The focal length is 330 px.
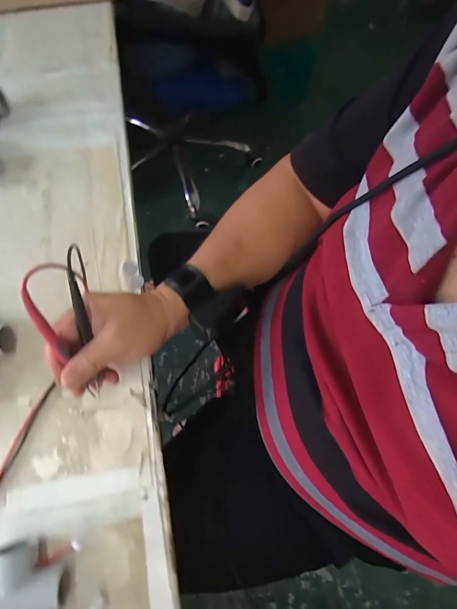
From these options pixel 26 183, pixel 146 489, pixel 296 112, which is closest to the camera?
pixel 146 489

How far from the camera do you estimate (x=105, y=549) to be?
320 millimetres

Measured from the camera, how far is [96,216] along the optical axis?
428 millimetres

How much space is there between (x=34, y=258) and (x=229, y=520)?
429 millimetres

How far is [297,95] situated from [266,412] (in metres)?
1.40

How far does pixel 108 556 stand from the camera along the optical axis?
0.32 meters

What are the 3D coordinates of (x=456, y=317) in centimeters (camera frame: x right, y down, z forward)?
(12.2, 0.7, 18.7)

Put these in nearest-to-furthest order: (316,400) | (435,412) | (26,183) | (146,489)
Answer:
(435,412) → (146,489) → (316,400) → (26,183)

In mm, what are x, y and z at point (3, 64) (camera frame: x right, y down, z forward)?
(-363, -388, 504)

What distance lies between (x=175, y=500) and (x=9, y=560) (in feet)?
0.69

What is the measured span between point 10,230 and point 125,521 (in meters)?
0.36

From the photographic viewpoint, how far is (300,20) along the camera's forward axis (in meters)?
1.21

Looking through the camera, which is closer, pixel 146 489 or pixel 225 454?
pixel 146 489

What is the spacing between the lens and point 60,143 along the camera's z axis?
46.4 centimetres

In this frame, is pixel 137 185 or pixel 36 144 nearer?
pixel 36 144

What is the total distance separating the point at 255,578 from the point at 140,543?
0.21 meters

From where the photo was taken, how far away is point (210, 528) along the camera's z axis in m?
0.45

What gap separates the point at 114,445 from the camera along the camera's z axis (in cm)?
35.0

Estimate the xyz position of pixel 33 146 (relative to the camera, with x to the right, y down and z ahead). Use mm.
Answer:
(-282, -228, 456)

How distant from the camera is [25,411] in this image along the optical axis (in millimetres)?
350

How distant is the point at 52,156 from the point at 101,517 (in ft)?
1.50

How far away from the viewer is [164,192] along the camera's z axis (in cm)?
126.9

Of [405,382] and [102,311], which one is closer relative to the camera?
[405,382]
